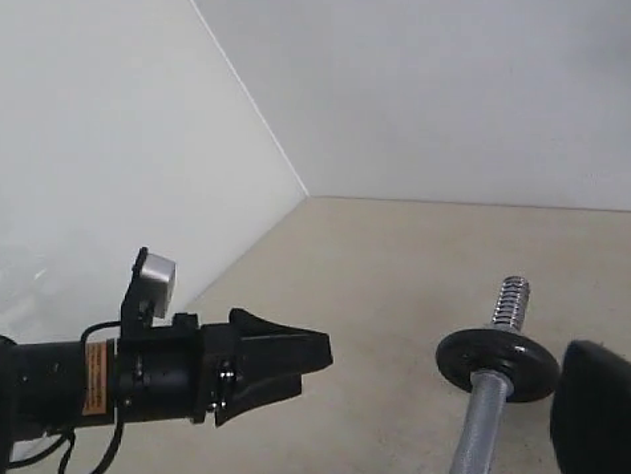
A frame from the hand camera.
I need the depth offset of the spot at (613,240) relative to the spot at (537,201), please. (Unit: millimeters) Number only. -111
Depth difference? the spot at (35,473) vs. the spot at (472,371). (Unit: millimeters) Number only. 349
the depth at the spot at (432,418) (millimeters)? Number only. 610
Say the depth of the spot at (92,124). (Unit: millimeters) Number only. 914
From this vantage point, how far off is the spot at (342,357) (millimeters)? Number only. 758
